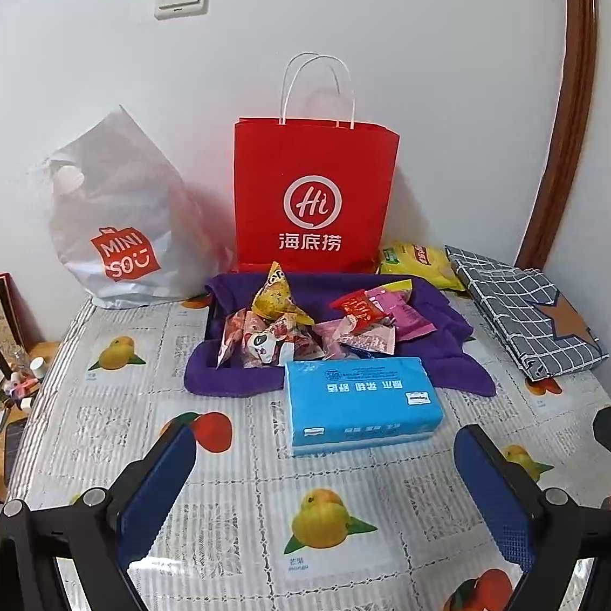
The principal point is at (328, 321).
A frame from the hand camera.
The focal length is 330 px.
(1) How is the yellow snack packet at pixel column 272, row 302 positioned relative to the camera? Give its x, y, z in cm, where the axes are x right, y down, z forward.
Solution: [-5.8, -3.5, 36.2]
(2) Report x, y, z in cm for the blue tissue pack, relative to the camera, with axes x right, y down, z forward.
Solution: [1.9, 6.6, 31.1]
